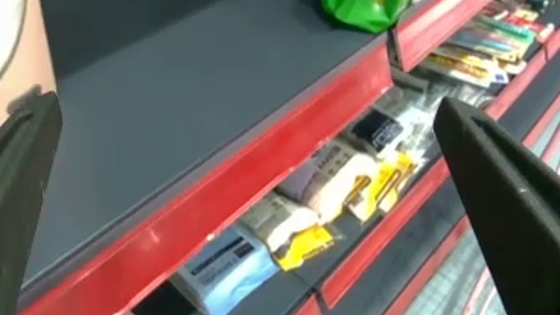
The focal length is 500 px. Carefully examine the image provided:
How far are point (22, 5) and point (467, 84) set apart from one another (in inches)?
36.50

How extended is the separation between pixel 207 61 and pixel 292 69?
0.217 feet

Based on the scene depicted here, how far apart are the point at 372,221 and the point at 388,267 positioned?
16.21 inches

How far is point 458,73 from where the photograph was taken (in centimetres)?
104.9

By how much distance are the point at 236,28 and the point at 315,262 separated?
1.418ft

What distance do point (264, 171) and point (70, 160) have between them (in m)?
0.127

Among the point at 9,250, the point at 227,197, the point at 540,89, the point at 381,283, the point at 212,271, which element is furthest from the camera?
the point at 540,89

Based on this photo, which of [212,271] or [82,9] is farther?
[212,271]

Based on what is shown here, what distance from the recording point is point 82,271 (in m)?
0.258

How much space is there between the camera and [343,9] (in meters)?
0.419

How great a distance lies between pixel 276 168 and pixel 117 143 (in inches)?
4.33

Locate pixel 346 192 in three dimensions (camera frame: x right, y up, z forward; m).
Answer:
(0.097, -0.053, 0.787)

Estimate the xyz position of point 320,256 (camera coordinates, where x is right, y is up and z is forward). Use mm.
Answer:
(56, -145, 760)

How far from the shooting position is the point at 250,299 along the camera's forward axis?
700 millimetres

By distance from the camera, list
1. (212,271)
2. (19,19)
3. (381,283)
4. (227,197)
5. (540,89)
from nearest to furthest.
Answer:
(19,19) < (227,197) < (212,271) < (381,283) < (540,89)

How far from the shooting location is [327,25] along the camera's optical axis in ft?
1.424

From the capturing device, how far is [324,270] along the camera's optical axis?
75.0 cm

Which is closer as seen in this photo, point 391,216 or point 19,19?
point 19,19

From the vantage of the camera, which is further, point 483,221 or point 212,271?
point 212,271

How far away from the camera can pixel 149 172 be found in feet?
0.978

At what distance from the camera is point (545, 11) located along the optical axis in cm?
126.8

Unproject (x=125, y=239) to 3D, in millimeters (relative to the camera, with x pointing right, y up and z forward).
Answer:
(-86, -46, 272)

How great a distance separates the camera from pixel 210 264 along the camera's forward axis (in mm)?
678
